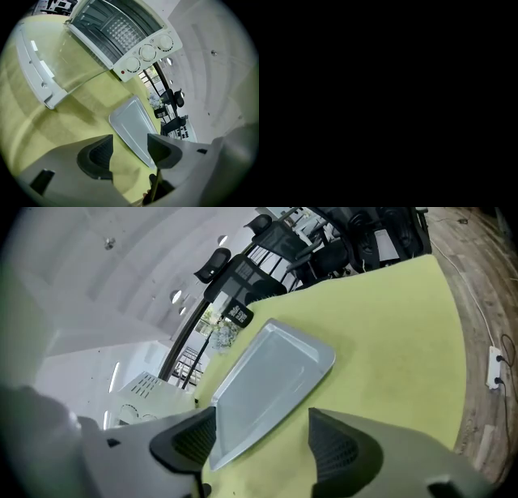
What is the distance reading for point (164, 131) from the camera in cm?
97.9

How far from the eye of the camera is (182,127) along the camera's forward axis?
4269 millimetres

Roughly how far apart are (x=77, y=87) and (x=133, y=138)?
0.735 feet

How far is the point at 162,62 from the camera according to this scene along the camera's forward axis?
4.20m

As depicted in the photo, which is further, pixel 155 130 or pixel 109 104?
pixel 155 130

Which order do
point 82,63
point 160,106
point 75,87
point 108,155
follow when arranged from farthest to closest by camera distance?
1. point 160,106
2. point 82,63
3. point 75,87
4. point 108,155

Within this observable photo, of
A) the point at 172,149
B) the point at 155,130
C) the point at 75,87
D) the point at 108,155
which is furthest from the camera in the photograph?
the point at 155,130

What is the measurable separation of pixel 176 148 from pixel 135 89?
35.8cm

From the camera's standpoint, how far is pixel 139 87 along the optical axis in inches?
16.88

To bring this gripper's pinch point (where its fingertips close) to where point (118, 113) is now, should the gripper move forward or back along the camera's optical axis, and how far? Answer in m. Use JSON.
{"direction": "forward", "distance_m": 0.061}

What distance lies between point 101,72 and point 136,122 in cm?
23.4

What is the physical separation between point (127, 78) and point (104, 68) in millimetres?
98

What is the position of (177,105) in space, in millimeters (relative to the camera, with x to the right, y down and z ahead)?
(822, 17, 904)

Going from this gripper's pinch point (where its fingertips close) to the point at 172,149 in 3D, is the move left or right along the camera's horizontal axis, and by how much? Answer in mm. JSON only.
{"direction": "right", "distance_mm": 29}

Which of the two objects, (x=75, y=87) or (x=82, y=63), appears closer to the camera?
(x=75, y=87)

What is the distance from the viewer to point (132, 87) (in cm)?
33.9

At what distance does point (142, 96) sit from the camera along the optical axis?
0.42m

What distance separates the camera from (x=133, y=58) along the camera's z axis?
0.562ft

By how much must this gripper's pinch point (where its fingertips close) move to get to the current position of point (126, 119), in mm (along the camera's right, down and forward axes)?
(-20, -2, 100)

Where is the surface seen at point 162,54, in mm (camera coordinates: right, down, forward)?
(101, -158, 145)

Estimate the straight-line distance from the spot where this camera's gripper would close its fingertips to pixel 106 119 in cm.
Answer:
8.2

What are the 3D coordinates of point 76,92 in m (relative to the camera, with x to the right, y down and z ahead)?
(-0.118, -0.027, 0.110)

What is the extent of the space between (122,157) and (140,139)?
0.11 m

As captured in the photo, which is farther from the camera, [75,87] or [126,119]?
[126,119]

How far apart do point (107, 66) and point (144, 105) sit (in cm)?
30.4

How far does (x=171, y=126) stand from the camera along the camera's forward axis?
3.715 feet

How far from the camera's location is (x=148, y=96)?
55.8 cm
